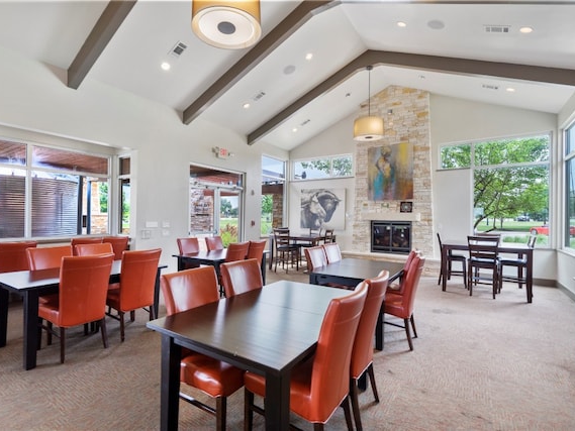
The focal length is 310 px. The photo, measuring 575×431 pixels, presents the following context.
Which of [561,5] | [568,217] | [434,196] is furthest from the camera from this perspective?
[434,196]

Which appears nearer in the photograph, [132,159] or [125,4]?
[125,4]

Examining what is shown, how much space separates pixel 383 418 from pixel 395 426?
0.31ft

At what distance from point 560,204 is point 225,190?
692 centimetres

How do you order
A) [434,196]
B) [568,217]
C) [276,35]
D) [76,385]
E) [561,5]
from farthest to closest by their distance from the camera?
[434,196], [568,217], [276,35], [561,5], [76,385]

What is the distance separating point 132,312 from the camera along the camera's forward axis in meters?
3.93

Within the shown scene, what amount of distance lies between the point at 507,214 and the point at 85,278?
25.3 feet

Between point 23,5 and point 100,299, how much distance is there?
3.60 meters

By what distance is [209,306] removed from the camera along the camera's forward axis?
206cm

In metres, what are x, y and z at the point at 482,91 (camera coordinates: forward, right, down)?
(6.31, 3.84, -2.45)

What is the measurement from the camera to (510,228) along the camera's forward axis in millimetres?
6817

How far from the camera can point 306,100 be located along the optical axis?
7.21m

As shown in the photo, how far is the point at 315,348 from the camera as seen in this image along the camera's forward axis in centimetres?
149

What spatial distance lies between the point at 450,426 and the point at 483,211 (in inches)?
243

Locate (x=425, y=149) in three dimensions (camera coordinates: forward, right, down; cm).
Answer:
(758, 329, -157)

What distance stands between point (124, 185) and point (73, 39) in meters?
2.74

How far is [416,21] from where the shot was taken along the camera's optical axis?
14.9 feet

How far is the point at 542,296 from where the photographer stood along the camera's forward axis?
215 inches

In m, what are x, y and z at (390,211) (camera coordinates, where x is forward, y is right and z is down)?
(8.05, 2.60, -0.10)

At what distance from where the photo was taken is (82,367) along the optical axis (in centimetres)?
270

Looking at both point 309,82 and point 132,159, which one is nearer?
point 132,159

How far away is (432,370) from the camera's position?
282 cm
